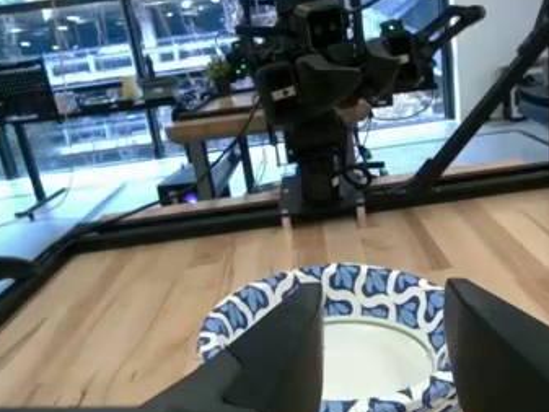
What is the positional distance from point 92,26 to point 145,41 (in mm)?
430

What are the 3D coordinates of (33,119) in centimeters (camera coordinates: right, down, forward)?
(-188.9, -68.3, 440.3)

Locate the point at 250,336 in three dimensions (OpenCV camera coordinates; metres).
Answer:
(-0.003, 0.019, 0.079)

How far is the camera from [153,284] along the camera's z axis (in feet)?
2.097

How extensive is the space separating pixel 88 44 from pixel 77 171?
1103 millimetres

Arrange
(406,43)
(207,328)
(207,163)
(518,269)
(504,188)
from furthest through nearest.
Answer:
(207,163) → (504,188) → (406,43) → (518,269) → (207,328)

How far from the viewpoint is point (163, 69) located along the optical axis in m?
4.467

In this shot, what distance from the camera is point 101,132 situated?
4.722 metres

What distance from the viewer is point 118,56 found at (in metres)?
4.455

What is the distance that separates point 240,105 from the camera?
227.4 cm

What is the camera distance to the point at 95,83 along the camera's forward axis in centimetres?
450.9

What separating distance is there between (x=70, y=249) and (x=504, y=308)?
76.7 cm

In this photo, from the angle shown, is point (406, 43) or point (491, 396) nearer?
point (491, 396)

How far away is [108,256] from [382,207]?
0.388 m

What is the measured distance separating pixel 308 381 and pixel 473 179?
2.495 ft

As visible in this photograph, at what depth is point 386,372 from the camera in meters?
0.348

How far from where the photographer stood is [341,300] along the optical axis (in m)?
0.408

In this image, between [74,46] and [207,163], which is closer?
[207,163]

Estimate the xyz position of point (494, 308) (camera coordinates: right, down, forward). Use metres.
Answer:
(0.037, 0.017, 0.086)

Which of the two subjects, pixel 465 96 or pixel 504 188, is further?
pixel 465 96

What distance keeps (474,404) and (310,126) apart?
0.647 metres

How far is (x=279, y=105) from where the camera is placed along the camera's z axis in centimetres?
57.6

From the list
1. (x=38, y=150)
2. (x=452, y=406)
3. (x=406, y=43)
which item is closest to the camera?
(x=452, y=406)
